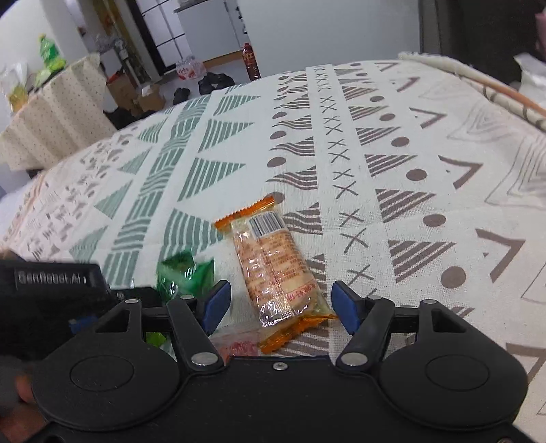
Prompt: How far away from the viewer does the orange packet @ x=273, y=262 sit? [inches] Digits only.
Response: 5.8

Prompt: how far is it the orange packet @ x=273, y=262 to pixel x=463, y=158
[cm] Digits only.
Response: 18.6

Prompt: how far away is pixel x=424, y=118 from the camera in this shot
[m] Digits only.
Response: 0.218

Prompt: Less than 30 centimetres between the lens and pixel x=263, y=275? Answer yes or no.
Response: Yes

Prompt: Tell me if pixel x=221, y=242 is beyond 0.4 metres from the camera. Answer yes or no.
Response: No

